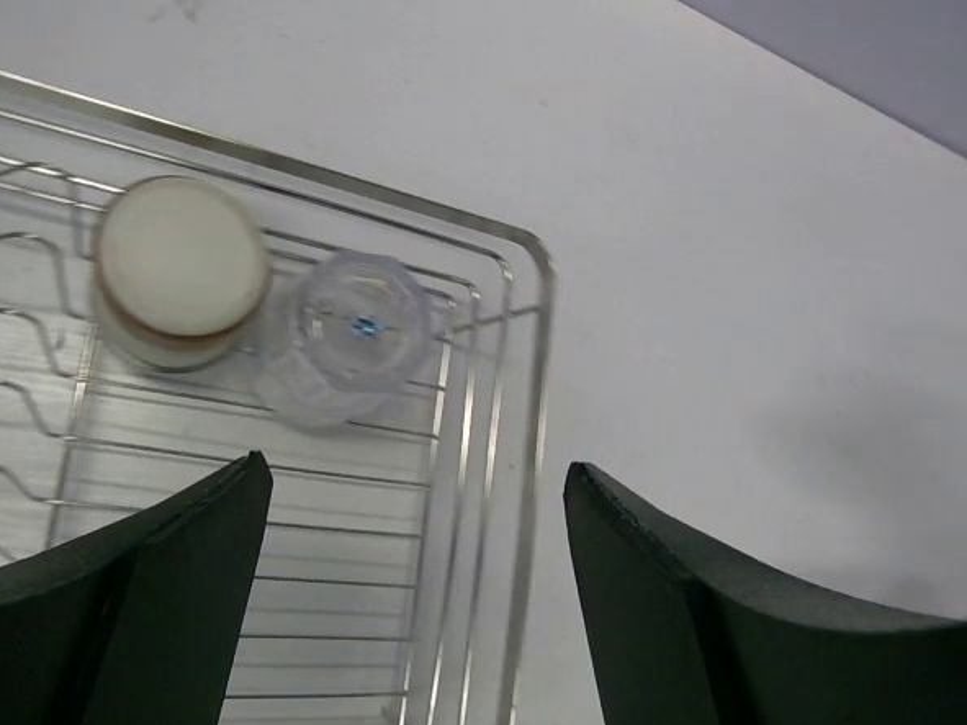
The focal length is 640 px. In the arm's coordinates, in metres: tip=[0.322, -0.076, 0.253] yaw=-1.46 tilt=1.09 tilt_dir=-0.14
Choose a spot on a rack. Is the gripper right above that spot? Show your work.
Rack: at (375, 670)
Spot straight below the gripper: (253, 483)
Gap right in the image ≈ 0.078 m
Gap up in the image ≈ -0.110 m
Image right, in the arm's axes = (cos(yaw), sin(yaw)) = (cos(-1.46), sin(-1.46)) = (0.111, -0.994)
Image up, in the arm's axes = (-sin(yaw), cos(yaw)) = (0.994, 0.111)
Move = gap right * image right + gap up * image up = 0.078 * (0.111, -0.994) + (-0.110) * (0.994, 0.111) = (-0.101, -0.090) m
Target = tip + move = (0.322, -0.076) + (-0.101, -0.090) = (0.221, -0.166) m
Distance to move = sqrt((-0.101)^2 + (-0.090)^2) = 0.135 m
Lined up (within 0.02 m)? 0.135 >= 0.02, so no
